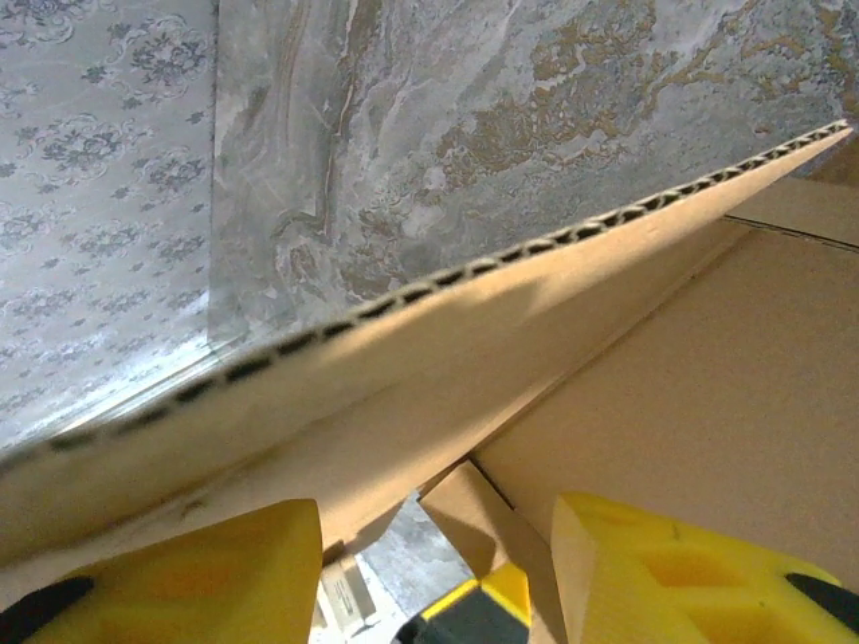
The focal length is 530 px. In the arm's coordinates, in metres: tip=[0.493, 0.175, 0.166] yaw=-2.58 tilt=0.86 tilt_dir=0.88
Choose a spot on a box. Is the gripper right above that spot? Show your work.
Box: pixel (654, 356)
Spot straight below the gripper: (762, 236)
Offset right in the picture ≈ -0.020 m
Offset up in the picture ≈ -0.066 m
Picture right, in the arm's axes = (cos(yaw), sin(yaw)) = (cos(-2.58), sin(-2.58)) = (-0.846, -0.533)
Picture up, in the arm's axes = (-sin(yaw), cos(yaw)) = (0.533, -0.846)
Move = offset right × picture right + offset up × picture up = -0.020 × (-0.846, -0.533) + (-0.066) × (0.533, -0.846) = (-0.018, 0.066) m
Target = tip + move = (0.493, 0.175) + (-0.018, 0.066) = (0.475, 0.241) m
Length of the move = √((-0.018)² + 0.066²) = 0.068 m
Lined up (within 0.02 m)? 0.068 ≥ 0.02, so no
